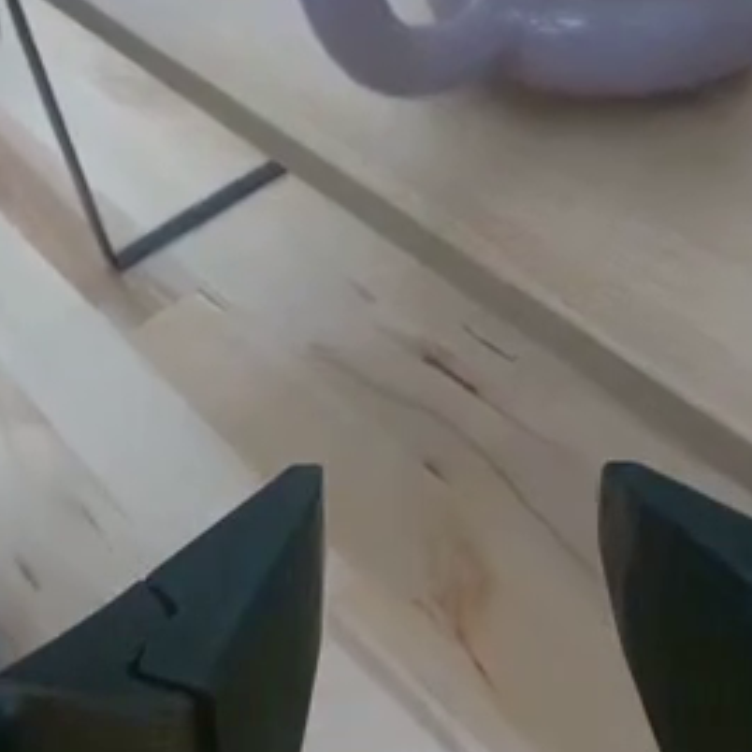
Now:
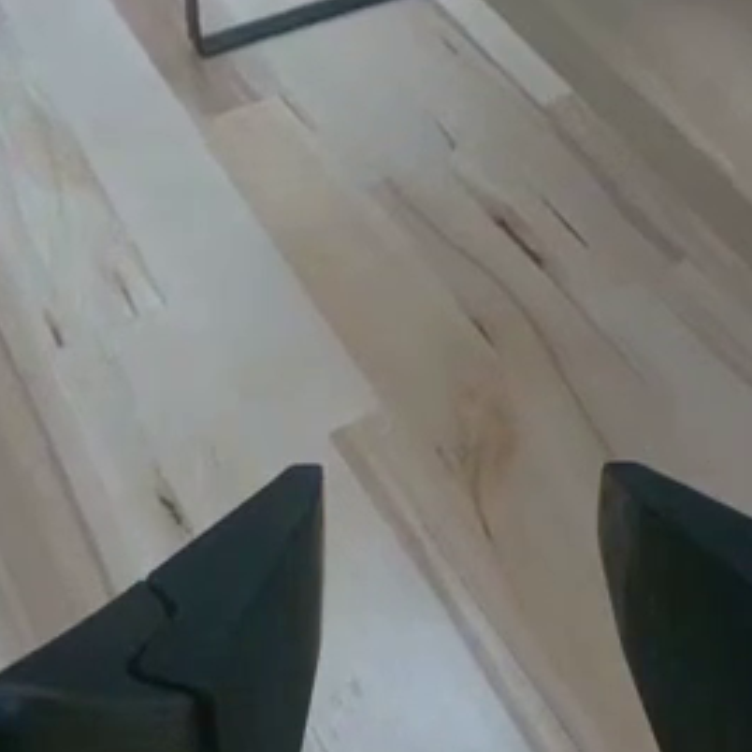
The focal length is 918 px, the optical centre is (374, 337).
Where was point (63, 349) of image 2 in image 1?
[39, 592]
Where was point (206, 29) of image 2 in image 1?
[116, 243]
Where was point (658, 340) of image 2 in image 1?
[602, 438]
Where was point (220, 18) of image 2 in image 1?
[127, 229]
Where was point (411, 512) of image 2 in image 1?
[404, 671]
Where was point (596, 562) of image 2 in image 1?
[593, 676]
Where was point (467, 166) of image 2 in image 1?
[386, 314]
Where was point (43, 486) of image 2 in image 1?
hidden
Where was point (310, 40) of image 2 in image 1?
[216, 230]
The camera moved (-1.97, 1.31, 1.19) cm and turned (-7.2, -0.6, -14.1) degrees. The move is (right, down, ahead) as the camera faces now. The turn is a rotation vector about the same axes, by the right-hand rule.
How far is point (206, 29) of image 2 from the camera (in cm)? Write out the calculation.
Match in image 1: (116, 243)
Lens distortion: small
Without the rotation = (116, 243) rotated by (7.2, 0.6, 14.1) degrees = (166, 65)
Shift in x = 166 - 206 = -40 px
Pixels from centre = 166 - 374 = -208 px
Depth = (focal length * move right - pixels from centre * move ahead) / shift = (918 * (-1.97) - (-208) * 1.19) / (-40) = (-1808.46 - (-247.52)) / (-40) = -1560.94 / (-40) = 39.0 cm
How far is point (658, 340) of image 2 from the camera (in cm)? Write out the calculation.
Match in image 1: (602, 438)
Lens distortion: small
Without the rotation = (602, 438) rotated by (7.2, 0.6, 14.1) degrees = (593, 377)
Shift in x = 593 - 658 = -65 px
Pixels from centre = 593 - 374 = 219 px
Depth = (focal length * move right - pixels from centre * move ahead) / shift = (918 * (-1.97) - 219 * 1.19) / (-65) = (-1808.46 - 260.61) / (-65) = -2069.07 / (-65) = 31.8 cm
